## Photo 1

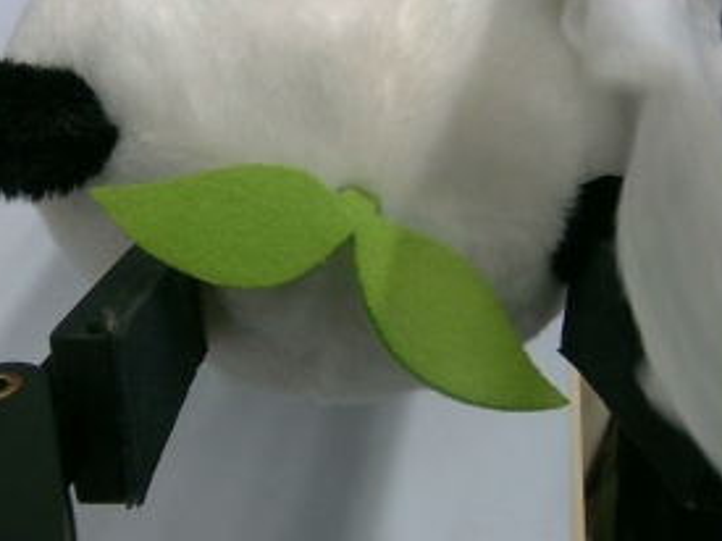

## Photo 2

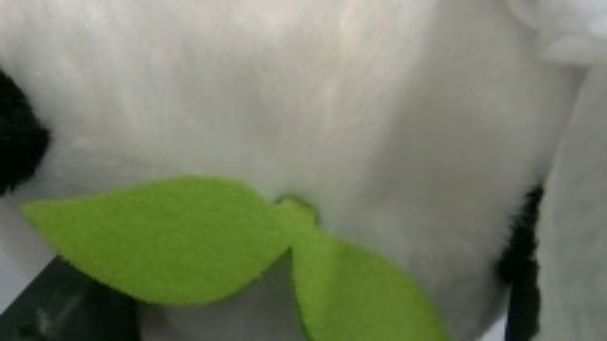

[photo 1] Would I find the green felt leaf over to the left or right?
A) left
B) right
A

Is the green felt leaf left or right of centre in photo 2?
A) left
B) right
A

